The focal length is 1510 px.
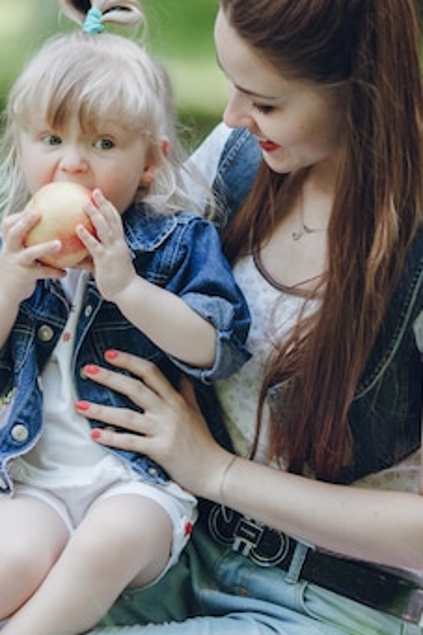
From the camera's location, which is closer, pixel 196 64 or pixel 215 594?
pixel 215 594

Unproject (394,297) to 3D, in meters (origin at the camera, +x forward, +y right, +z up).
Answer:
(2.50, 0.30, 0.03)

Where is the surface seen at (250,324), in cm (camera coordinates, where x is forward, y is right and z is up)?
(263, 7, -1)

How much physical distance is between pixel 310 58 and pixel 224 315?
1.46 feet

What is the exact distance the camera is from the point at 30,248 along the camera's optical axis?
2.43 metres

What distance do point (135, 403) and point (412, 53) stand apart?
758mm

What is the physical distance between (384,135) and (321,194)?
244 millimetres

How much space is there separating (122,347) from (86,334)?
7 cm

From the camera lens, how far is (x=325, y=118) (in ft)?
8.25

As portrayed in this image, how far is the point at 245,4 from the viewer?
2.45 m

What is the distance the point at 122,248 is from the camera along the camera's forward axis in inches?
97.0

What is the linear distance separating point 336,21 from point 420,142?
0.25m

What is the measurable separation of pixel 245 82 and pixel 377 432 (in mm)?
635

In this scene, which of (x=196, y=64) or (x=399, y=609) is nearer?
(x=399, y=609)

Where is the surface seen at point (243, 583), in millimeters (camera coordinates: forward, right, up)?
(2689, 57, -478)

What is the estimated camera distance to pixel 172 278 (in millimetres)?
2620

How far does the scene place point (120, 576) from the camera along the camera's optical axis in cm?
249

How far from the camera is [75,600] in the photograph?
8.14ft

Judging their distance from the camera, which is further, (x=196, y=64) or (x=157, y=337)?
(x=196, y=64)

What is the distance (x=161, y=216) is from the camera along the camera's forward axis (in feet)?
8.76

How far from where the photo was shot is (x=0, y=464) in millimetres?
2596
